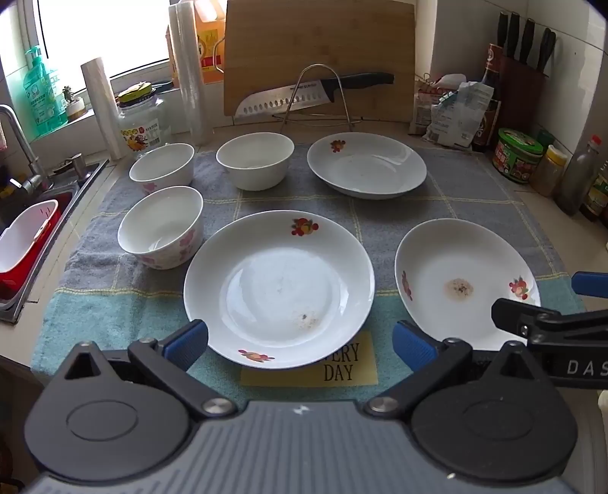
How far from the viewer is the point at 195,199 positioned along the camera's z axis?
31.3cm

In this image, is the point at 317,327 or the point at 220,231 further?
the point at 220,231

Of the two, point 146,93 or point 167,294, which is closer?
point 167,294

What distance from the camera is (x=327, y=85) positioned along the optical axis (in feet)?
1.40

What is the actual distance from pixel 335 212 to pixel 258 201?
0.351 ft

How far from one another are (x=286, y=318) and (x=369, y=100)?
0.41m

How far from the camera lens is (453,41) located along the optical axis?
407 millimetres

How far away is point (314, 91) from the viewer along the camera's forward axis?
437 mm

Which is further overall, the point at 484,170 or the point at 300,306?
the point at 484,170

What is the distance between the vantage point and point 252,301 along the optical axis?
27.3cm

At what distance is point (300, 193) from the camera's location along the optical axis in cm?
39.1

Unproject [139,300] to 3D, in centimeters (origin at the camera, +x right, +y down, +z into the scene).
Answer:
(-17.9, 5.0, 27.5)

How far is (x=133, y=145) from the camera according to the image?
18.33 inches

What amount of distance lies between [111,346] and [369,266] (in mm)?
278

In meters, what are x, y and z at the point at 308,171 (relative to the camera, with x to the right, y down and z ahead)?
(0.013, -0.131, 0.426)

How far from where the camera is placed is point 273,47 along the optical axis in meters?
0.41

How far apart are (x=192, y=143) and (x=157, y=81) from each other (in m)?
0.25

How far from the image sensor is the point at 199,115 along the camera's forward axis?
471mm

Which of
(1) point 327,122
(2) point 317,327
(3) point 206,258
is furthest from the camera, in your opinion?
(1) point 327,122

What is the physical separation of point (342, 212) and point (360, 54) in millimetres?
310

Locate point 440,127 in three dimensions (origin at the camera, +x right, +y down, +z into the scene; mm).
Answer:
(279, -254, 470)

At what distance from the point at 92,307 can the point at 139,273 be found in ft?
0.26

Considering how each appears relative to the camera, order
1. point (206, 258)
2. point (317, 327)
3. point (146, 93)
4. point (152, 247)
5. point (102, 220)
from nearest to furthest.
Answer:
point (317, 327) → point (206, 258) → point (152, 247) → point (102, 220) → point (146, 93)
